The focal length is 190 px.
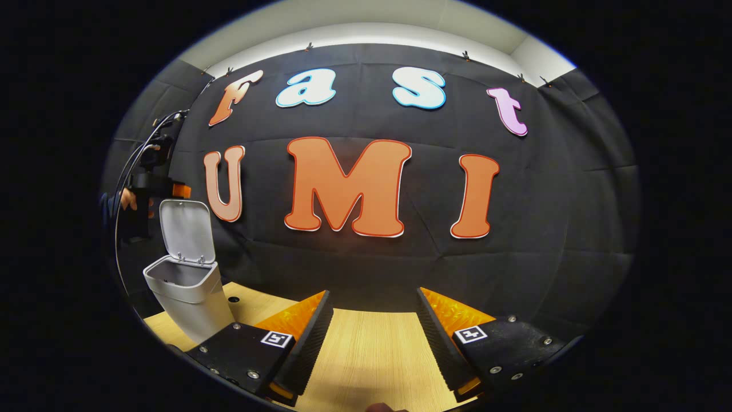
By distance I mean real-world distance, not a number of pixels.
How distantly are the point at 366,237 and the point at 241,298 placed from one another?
63.6 centimetres

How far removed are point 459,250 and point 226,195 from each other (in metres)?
0.835

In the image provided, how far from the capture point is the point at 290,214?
0.520 m

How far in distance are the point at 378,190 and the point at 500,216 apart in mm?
416

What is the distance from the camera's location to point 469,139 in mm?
461

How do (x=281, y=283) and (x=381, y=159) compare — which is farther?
(x=281, y=283)

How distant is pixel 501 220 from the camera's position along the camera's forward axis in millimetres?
487

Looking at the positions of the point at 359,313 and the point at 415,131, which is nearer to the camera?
the point at 415,131

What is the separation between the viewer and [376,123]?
0.473 m

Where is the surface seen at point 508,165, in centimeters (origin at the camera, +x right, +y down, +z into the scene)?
(47.5, -17.3, 45.9)

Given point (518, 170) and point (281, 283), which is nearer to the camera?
point (518, 170)

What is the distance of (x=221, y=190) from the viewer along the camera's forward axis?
52.6 cm

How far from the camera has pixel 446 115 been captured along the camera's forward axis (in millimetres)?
457

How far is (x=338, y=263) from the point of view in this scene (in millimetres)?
550

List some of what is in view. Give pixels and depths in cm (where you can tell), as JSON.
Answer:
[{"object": "wooden table", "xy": [372, 349], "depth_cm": 40.4}, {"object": "bin", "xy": [189, 292]}]

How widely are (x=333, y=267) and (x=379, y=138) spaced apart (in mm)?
467

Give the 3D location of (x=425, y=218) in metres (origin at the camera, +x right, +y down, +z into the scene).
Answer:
(0.167, 0.027, 0.500)

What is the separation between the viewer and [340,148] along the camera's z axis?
1.590 feet
